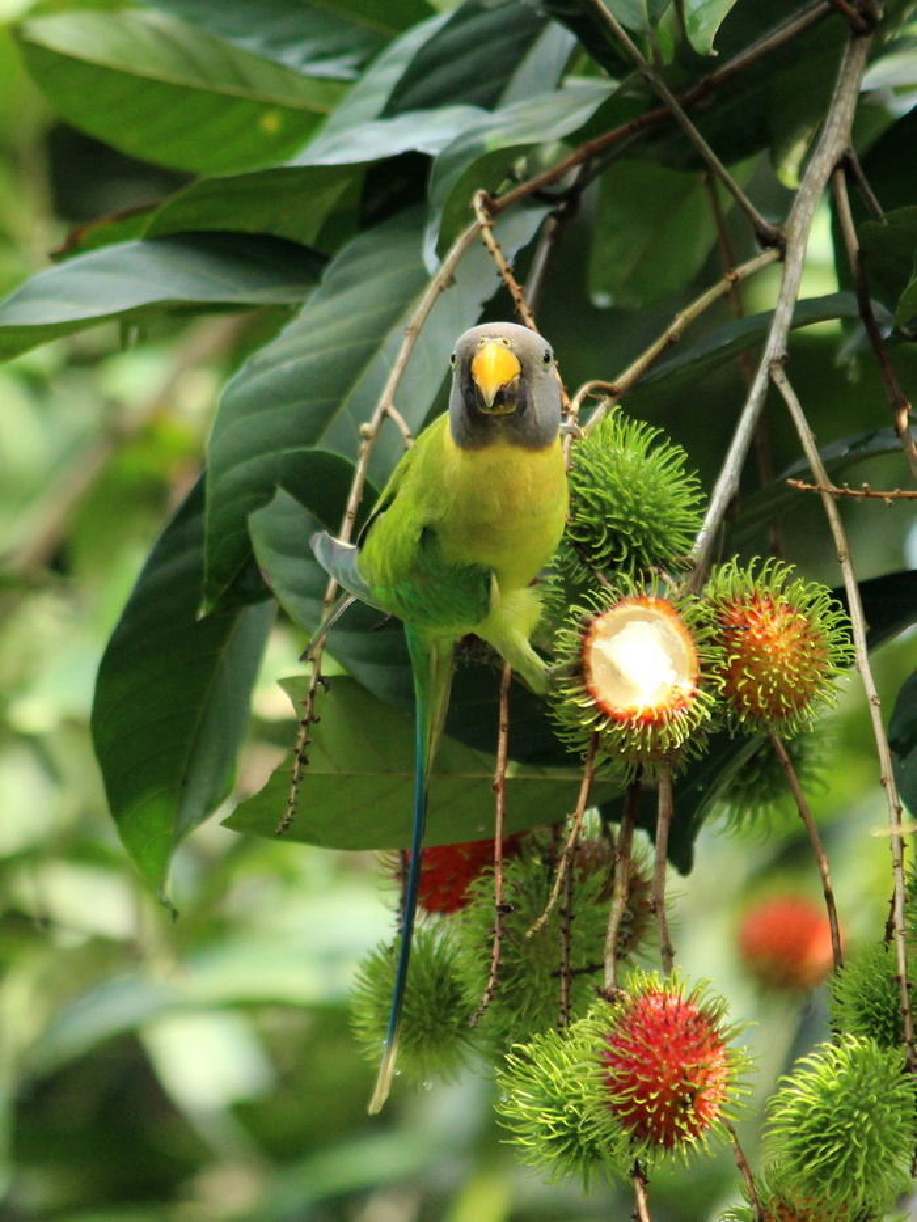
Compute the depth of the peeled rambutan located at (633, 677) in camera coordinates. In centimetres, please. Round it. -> Looks like 58 centimetres.
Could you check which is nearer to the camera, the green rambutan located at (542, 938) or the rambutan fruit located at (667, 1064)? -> I'd say the rambutan fruit.
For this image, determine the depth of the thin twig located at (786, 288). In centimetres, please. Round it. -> Its depth is about 62 centimetres.
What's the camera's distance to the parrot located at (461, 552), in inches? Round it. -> Its depth is about 27 inches.
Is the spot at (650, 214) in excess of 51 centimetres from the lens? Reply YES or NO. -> YES
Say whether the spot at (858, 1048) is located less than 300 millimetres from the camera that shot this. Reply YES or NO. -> NO
